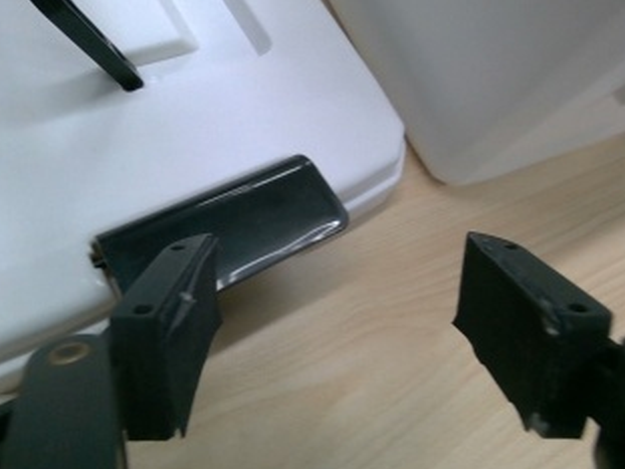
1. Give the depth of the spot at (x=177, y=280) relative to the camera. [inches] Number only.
3.1
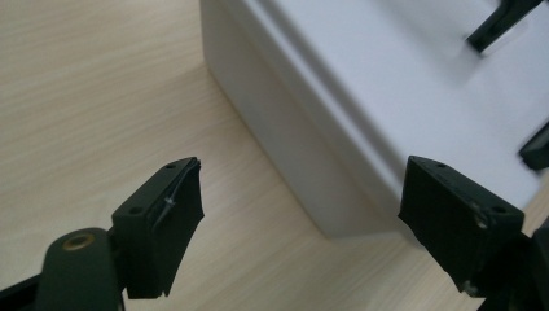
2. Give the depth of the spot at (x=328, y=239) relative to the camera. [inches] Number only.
9.7
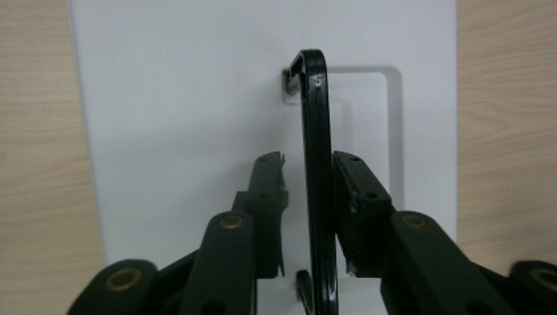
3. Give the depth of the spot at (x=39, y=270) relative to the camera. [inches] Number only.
9.6
